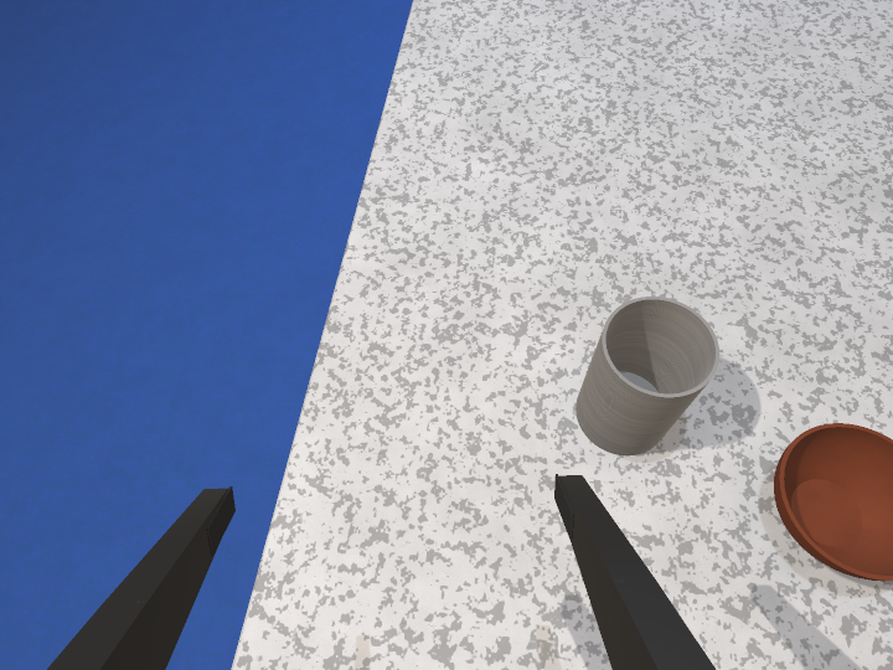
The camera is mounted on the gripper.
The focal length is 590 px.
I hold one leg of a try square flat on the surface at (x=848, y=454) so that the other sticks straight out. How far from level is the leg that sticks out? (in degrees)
approximately 32°
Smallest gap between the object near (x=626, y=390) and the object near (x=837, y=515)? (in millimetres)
approximately 62mm
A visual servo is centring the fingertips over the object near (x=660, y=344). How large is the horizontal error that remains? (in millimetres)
approximately 176mm
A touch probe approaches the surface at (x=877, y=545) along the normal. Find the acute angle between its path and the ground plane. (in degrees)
approximately 41°
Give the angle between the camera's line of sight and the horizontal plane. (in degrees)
approximately 61°
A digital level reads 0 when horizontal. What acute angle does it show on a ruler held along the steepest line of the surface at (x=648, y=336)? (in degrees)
approximately 90°
